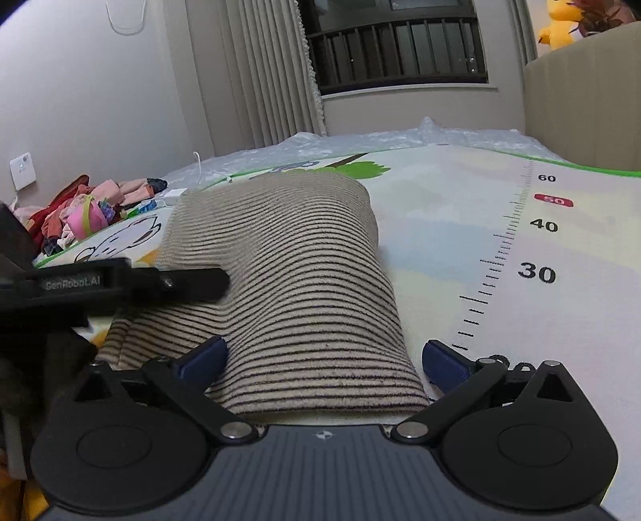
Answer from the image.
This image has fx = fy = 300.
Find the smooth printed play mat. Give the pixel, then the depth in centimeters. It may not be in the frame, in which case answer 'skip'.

(461, 241), 24.0 cm

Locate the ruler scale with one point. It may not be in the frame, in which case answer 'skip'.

(517, 241)

